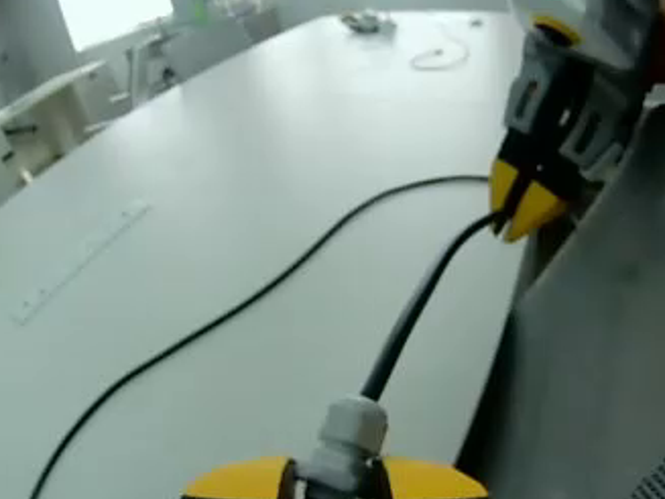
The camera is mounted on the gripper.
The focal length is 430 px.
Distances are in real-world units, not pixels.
Q: Please determine how far apart the point at [133, 361] and the point at [194, 282] are. Round it.
A: Close to 12 cm.
Q: Tell me the distance between the point at [243, 330] and the point at [649, 25]. Round it.
A: It's about 41 cm.
Q: what depth is the point at [194, 282] at
Round it.
A: 49 cm from the camera.
Q: camera distance: the point at [141, 440] less than the point at [291, 212]?
A: yes
Q: How far is the point at [141, 440] to the point at [293, 155]? Round it.
A: I get 51 cm.
Q: The point at [649, 25] is how far from the camera? Round it.
A: I'd say 14 cm.
Q: Guess how far the point at [133, 361] is from the lens. Round it.
A: Roughly 41 cm.
Q: Guess how far the point at [293, 155] is from the lens. Round it.
A: Roughly 71 cm from the viewpoint.
